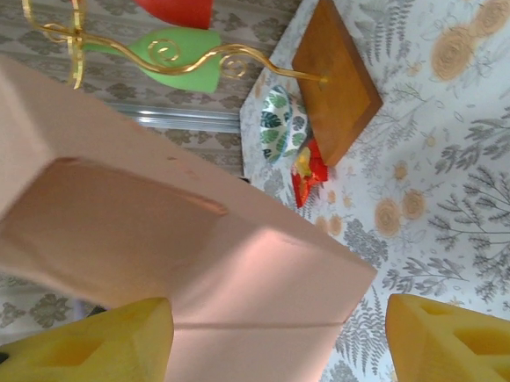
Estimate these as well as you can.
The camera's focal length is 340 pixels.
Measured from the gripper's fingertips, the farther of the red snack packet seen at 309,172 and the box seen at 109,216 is the red snack packet.
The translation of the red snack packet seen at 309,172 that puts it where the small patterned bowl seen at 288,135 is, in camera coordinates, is 0.029 metres left, 0.053 metres up and 0.002 metres forward.
